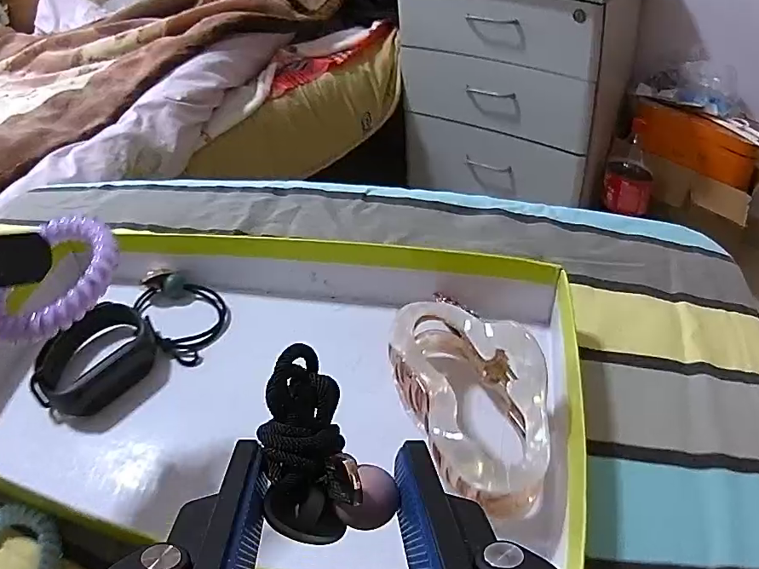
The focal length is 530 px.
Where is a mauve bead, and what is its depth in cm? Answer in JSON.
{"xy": [379, 505], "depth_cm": 10.3}
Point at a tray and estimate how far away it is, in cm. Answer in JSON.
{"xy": [118, 470], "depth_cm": 20.2}
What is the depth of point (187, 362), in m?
0.24
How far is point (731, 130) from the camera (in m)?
0.77
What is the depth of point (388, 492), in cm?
10.5
